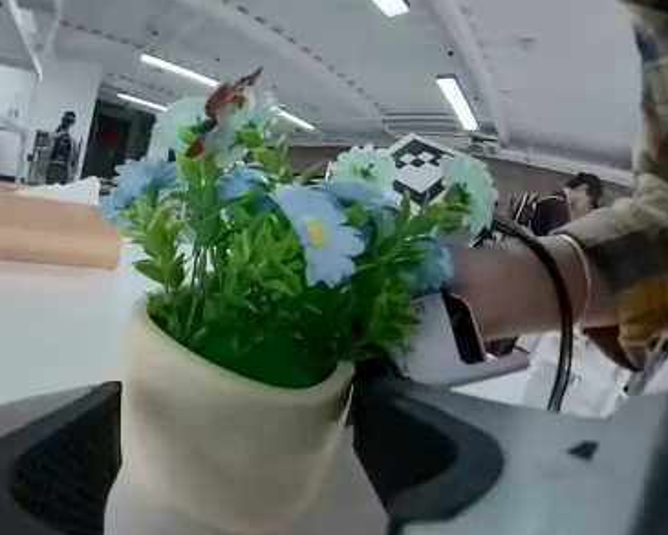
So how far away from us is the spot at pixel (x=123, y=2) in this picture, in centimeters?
173.8 cm
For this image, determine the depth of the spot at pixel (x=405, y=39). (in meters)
2.469 m
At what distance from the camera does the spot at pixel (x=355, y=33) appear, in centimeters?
250.8 cm
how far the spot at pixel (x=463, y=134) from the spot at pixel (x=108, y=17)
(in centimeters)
530.1 cm
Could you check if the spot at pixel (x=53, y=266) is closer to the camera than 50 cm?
yep
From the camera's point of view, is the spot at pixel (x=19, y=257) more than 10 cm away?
yep
